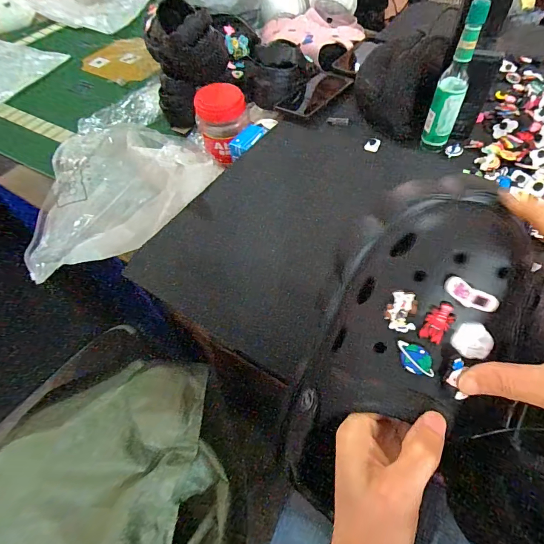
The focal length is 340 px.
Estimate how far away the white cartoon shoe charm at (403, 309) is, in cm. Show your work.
Endpoints: (401, 291), (401, 332)
True span ≈ 2.8 cm
Span in pixels = 332 - 291 = 41 px
Depth = focal length · true span / span in pixels = 340 · 2.8 / 41 = 23.2 cm
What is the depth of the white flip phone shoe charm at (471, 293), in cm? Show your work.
Endpoints: (444, 282), (496, 310)
True span ≈ 3.6 cm
Span in pixels = √((496 - 444)² + (310 - 282)²) = 59 px
Depth = focal length · true span / span in pixels = 340 · 3.6 / 59 = 20.7 cm
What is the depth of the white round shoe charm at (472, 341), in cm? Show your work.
Endpoints: (450, 341), (494, 341)
True span ≈ 2.8 cm
Span in pixels = 494 - 450 = 44 px
Depth = focal length · true span / span in pixels = 340 · 2.8 / 44 = 21.6 cm
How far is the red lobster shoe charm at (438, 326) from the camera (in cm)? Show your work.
Endpoints: (449, 303), (427, 340)
True span ≈ 2.8 cm
Span in pixels = √((449 - 427)² + (340 - 303)²) = 43 px
Depth = focal length · true span / span in pixels = 340 · 2.8 / 43 = 22.1 cm
